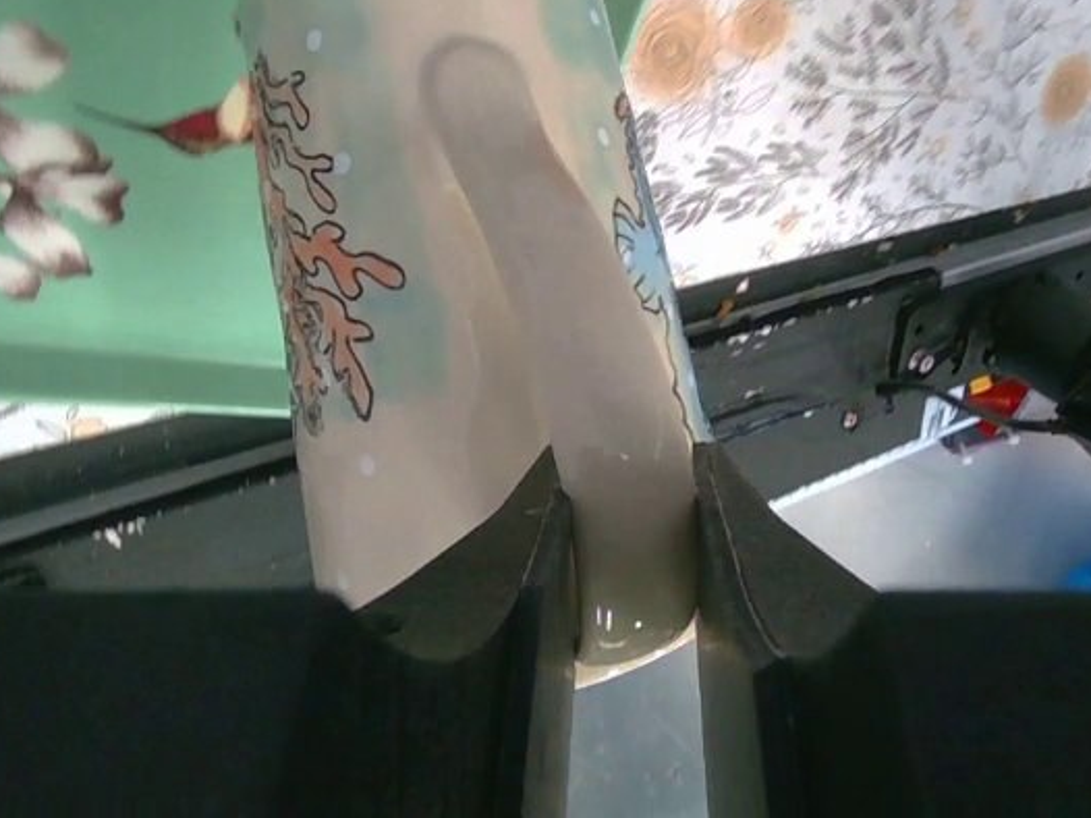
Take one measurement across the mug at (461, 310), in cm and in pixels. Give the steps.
Physical size ≈ 7.0 cm
Opposite edges: (284, 335), (671, 281)
Size in the image = √((671 - 284)² + (335 - 281)²) = 391 px
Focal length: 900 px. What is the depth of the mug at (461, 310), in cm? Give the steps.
Depth = focal length · physical size / size in the image = 900 · 7.0 / 391 = 16.1 cm
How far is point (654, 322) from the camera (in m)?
0.164
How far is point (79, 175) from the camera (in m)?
0.261
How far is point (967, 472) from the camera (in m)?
0.622
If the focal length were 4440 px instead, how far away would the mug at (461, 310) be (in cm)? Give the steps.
Depth = focal length · physical size / size in the image = 4440 · 7.0 / 391 = 79.5 cm
